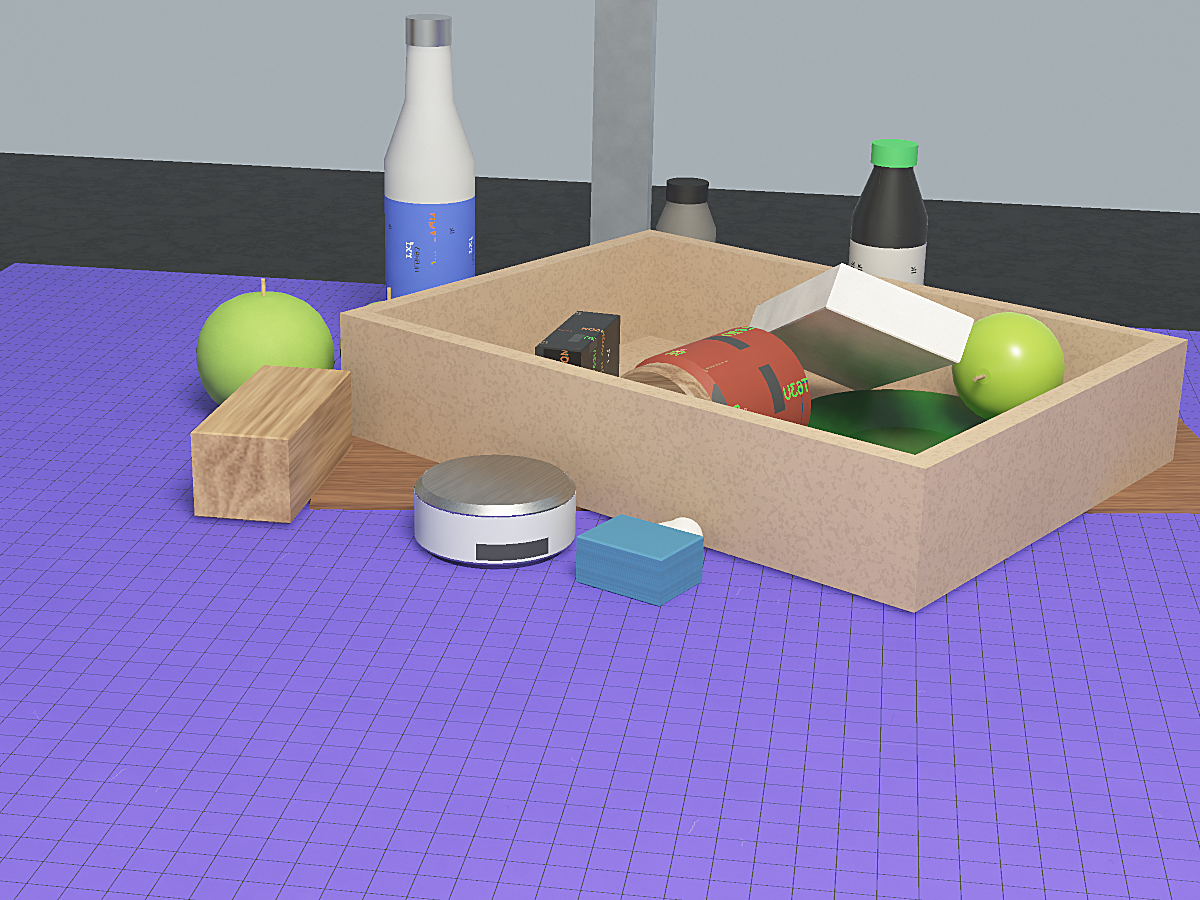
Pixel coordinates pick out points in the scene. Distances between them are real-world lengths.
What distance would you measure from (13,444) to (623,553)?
41.6cm

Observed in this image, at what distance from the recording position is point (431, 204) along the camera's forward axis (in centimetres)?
130.9

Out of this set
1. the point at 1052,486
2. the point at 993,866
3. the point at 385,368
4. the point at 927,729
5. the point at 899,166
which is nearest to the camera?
the point at 993,866

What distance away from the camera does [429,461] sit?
1.176 m

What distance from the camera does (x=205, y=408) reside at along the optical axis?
126.7 cm

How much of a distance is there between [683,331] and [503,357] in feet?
1.003

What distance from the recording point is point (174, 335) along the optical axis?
1.418 meters

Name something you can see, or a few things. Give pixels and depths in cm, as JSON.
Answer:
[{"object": "can", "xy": [494, 511], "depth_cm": 102.0}]

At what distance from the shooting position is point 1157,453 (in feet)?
3.887

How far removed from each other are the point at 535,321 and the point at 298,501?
0.930 feet

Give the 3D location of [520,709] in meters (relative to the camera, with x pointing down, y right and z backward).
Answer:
(0.114, -0.035, -0.885)

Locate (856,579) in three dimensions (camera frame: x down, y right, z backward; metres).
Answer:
(0.065, 0.128, -1.003)

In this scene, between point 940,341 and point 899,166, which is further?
point 899,166

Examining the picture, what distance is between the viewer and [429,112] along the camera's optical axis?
1.302 m

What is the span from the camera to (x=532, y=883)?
0.751 m

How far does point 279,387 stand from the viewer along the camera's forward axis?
114.3 cm

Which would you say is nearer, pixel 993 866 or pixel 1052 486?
pixel 993 866

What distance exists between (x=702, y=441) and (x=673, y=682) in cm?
17.2
